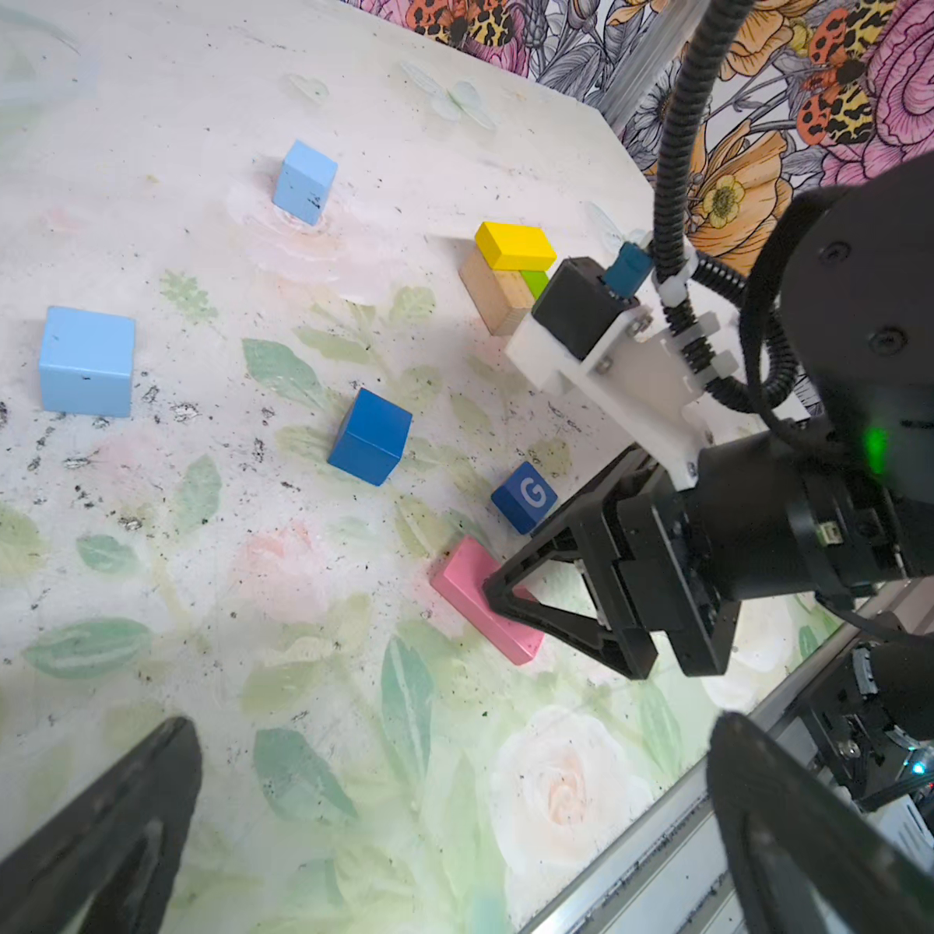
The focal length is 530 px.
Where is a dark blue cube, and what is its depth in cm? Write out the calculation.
Location: (375, 430)
Edges: (355, 474), (391, 402)
Apparent span = √((391 - 355)² + (474 - 402)²) = 80 px
Real span ≈ 3.9 cm
Distance from the camera = focal length × real span / apparent span = 530 × 3.9 / 80 = 25.8 cm
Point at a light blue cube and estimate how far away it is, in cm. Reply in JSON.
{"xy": [89, 342], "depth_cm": 21.0}
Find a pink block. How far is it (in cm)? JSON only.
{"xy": [473, 566], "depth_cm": 26.7}
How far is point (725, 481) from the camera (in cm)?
19.0
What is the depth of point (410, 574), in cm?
26.4
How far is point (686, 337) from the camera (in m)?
0.198
